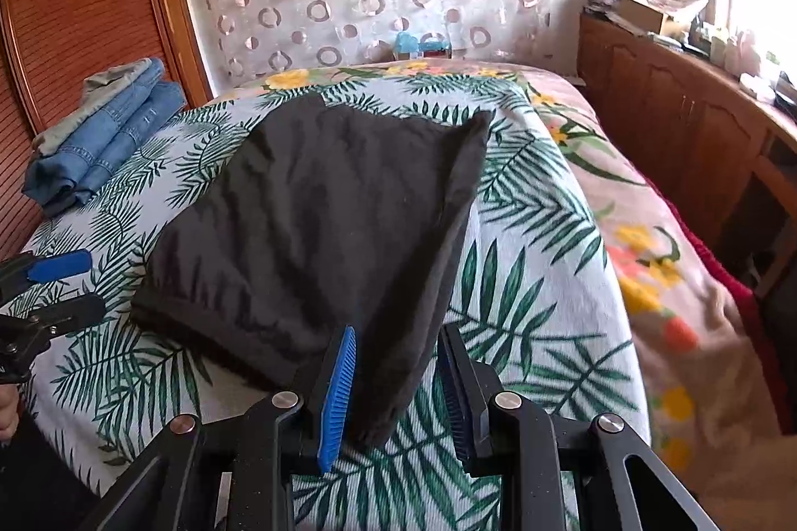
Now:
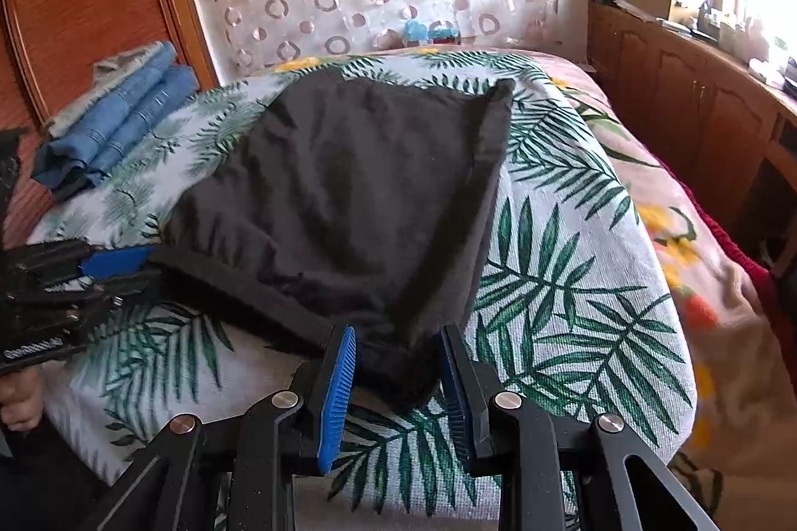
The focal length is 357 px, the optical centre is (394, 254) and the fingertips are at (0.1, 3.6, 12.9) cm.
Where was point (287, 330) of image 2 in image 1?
[260, 373]
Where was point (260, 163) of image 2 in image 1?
[238, 200]
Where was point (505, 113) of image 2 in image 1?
[480, 149]
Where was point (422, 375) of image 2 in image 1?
[378, 414]
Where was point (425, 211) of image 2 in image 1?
[391, 252]
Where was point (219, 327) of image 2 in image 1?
[199, 362]
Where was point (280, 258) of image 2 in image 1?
[255, 304]
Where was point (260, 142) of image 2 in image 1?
[239, 176]
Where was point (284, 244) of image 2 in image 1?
[259, 289]
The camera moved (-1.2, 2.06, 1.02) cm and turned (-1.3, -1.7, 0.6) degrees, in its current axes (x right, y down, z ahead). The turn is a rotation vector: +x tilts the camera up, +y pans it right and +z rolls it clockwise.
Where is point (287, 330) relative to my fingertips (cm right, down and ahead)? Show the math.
In image 1: (260, 373)
Lens distortion: too large to triangulate
Estimated depth: about 15.2 cm
Right of the camera: about -4.8 cm
Down from the camera: about 3.4 cm
From the fingertips = (right, down, depth) - fingertips = (-4.8, 3.4, 15.2) - (0.1, 3.6, 12.9) = (-4.9, -0.2, 2.3) cm
Would the fingertips close on that exact spot? no
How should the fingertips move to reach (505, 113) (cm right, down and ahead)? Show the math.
In image 1: (480, 149)
Lens distortion: too large to triangulate
Estimated depth: about 26.3 cm
Right of the camera: about 9.1 cm
Down from the camera: about -11.4 cm
From the fingertips = (right, down, depth) - fingertips = (9.1, -11.4, 26.3) - (0.1, 3.6, 12.9) = (9.0, -15.0, 13.4) cm
Would the fingertips close on that exact spot? no
